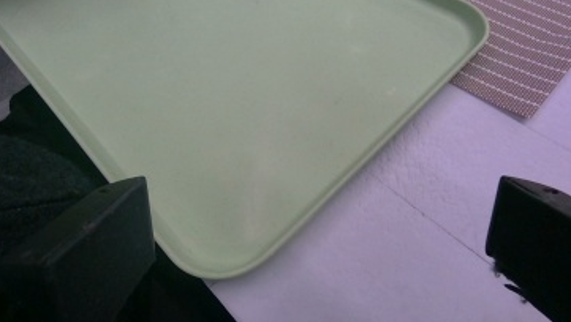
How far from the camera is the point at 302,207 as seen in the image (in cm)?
19.4

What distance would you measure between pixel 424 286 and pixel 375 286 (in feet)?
0.080

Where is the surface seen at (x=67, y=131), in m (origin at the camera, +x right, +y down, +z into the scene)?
(-0.198, -0.026, 0.312)

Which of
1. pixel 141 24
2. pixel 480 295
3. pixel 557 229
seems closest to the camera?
pixel 557 229

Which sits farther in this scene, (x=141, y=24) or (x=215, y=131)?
(x=141, y=24)

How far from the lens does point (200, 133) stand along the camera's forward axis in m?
0.226

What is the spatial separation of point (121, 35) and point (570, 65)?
33.5 cm

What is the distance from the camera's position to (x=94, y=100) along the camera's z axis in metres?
0.248

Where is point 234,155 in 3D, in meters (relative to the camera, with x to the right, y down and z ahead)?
(-0.031, -0.003, 0.215)

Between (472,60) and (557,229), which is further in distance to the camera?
(472,60)

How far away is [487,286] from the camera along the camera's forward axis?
0.552 ft

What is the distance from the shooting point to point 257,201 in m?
0.198

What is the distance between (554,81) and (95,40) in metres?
0.342

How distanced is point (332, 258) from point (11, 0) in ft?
1.202

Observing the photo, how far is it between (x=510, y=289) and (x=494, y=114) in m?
0.110

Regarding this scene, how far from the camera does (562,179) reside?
0.194m

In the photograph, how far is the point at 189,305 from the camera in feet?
0.616

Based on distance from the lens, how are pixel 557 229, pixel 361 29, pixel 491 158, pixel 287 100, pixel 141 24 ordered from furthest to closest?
pixel 141 24
pixel 361 29
pixel 287 100
pixel 491 158
pixel 557 229

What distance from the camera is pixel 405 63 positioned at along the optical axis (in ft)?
0.797

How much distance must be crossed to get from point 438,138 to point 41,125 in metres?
0.355

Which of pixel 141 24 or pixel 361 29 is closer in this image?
pixel 361 29

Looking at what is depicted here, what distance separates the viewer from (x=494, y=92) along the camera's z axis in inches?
8.92

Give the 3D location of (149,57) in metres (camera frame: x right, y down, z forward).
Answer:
(-0.105, -0.080, 0.267)
